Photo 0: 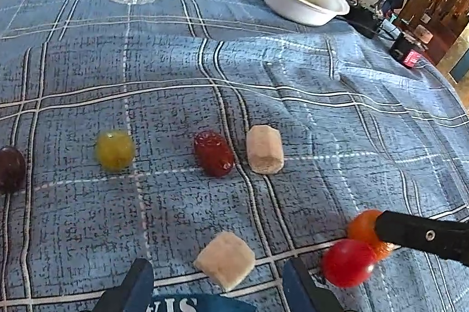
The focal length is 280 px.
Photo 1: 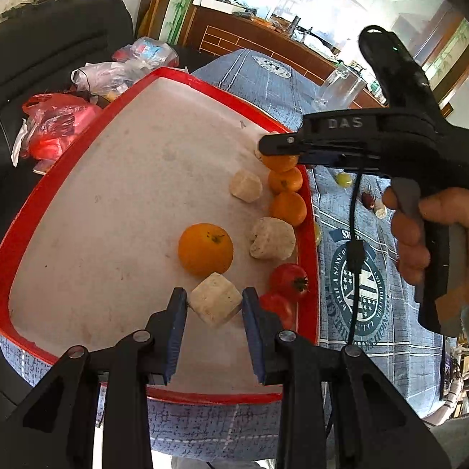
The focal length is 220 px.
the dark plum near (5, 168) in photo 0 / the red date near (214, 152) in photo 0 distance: 132 mm
